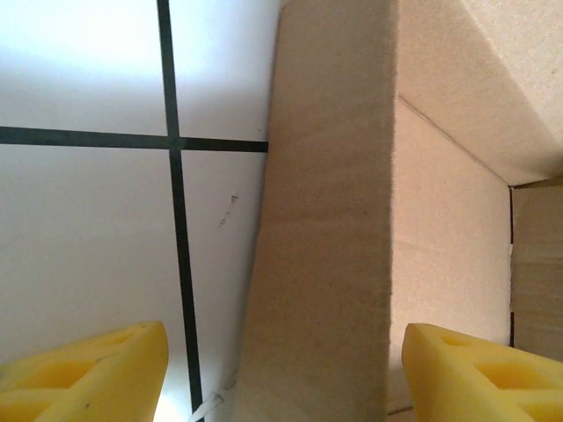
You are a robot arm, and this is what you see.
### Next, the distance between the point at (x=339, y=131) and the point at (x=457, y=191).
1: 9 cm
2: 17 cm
2

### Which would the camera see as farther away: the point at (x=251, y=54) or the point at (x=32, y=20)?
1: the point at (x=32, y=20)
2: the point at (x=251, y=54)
2

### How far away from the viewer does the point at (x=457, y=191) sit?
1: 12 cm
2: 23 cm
2

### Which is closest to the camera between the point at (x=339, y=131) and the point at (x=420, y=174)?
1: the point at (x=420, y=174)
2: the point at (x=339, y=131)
2

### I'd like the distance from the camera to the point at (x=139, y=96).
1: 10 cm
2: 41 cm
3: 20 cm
1

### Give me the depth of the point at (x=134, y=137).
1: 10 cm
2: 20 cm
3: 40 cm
1

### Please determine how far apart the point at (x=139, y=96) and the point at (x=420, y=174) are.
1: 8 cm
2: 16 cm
2

